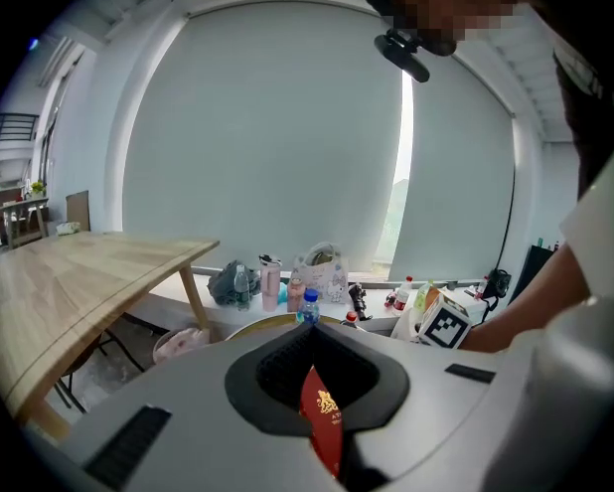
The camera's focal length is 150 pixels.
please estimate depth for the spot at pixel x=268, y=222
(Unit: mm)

Maybe 772 millimetres.

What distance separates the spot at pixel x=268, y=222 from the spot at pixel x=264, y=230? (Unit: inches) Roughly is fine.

Around 2 inches.

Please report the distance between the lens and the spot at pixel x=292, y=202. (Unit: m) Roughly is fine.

0.75 metres from the camera.

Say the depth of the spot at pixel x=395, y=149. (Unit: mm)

699 millimetres.

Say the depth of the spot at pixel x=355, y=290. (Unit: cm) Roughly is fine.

84 centimetres.

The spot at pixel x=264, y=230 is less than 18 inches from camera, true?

no

